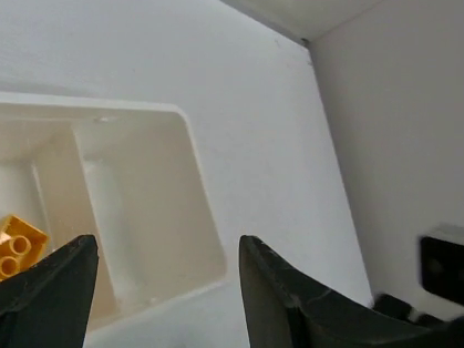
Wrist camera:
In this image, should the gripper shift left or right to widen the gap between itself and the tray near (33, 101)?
Right
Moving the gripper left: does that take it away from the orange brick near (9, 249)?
Nope
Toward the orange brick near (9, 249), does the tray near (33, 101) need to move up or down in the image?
Down
